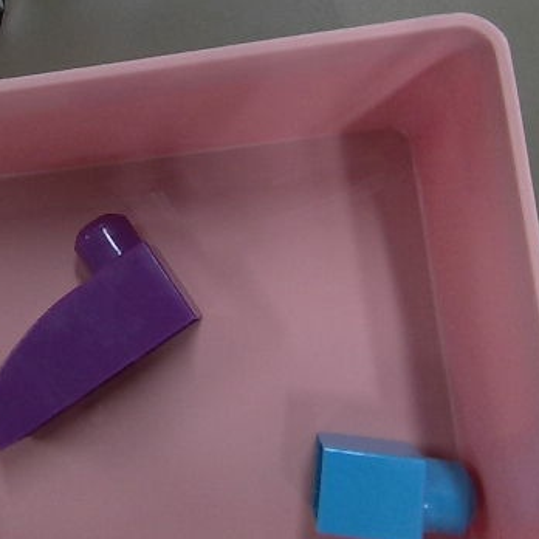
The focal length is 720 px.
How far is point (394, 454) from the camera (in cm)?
27.0
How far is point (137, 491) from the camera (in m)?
0.307
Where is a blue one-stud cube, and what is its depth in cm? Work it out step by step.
Pixel: (378, 490)
Endpoints: (315, 482), (475, 503)
Apparent size = √((475 - 315)² + (503 - 482)²) = 161 px
Real size ≈ 6.3 cm
Depth = focal length · real size / apparent size = 720 · 6.3 / 161 = 28.2 cm
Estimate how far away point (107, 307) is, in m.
0.289
